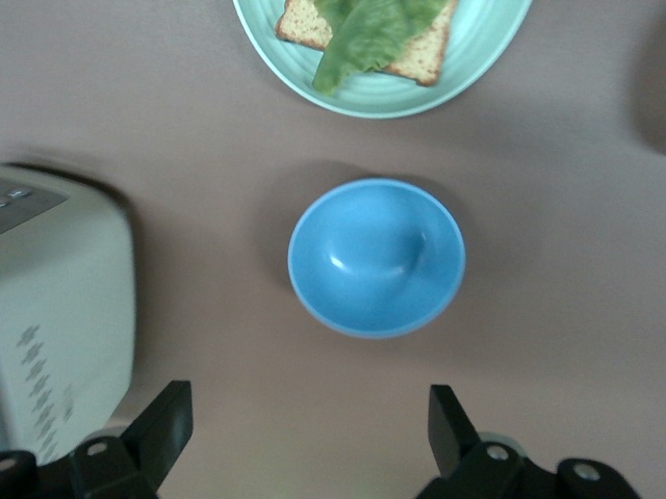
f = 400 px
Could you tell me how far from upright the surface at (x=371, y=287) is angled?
Around 55°

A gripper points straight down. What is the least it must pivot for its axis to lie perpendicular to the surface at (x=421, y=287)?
Around 67°

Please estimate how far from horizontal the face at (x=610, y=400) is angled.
Around 0°

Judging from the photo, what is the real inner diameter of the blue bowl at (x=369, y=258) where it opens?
Around 4.9 inches

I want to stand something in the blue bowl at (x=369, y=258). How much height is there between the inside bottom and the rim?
Around 2.0 inches

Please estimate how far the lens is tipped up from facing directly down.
Around 25°

